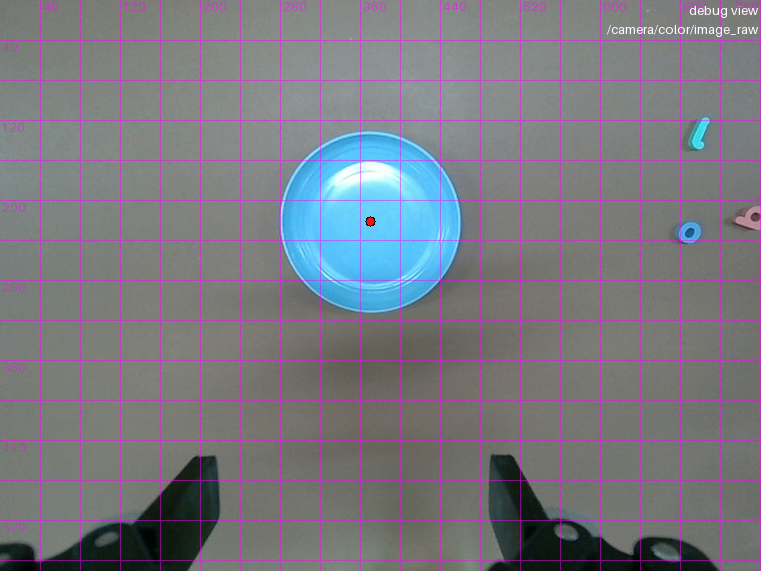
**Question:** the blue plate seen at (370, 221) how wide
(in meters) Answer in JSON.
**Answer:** {"estimate_m": 0.196}

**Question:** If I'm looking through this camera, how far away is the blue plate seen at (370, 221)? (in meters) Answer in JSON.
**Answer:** {"estimate_m": 0.520}

